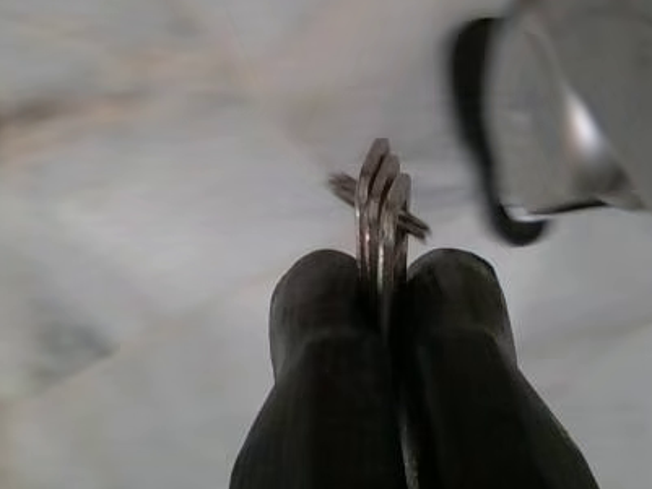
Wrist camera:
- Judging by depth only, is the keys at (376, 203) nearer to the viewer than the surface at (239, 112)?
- yes
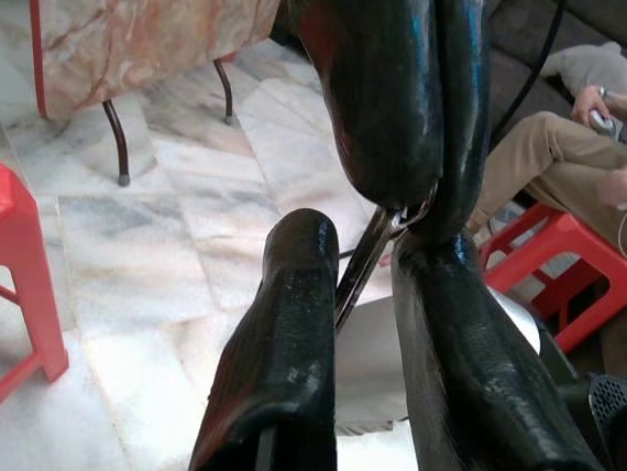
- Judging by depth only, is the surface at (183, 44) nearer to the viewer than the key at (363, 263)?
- no
